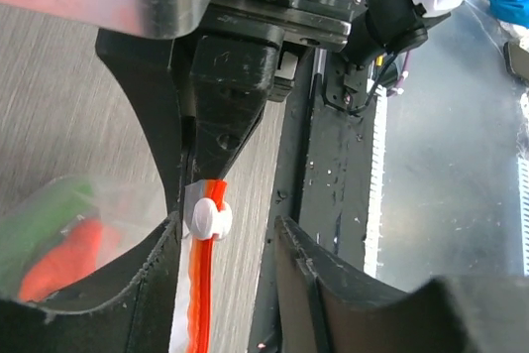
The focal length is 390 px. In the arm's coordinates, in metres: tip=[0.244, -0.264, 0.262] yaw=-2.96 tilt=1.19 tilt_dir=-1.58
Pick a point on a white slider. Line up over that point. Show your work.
White slider: at (210, 219)
Spot straight below the gripper: (230, 221)
Error right in the picture ≈ -0.010 m
Error up in the picture ≈ 0.000 m
Picture right, in the arm's axes = (cos(yaw), sin(yaw)) = (cos(-2.96), sin(-2.96)) = (-0.984, -0.181)
Picture up, in the arm's axes = (-sin(yaw), cos(yaw)) = (0.181, -0.984)
Move = error right · picture right + error up · picture up = -0.010 · (-0.984, -0.181) + 0.000 · (0.181, -0.984) = (0.010, 0.002) m
New position = tip + move = (0.244, -0.264) + (0.010, 0.002) = (0.254, -0.262) m
Length of the move = √(0.010² + 0.002²) = 0.010 m
Already lined up (within 0.02 m)? 0.010 < 0.02, so yes
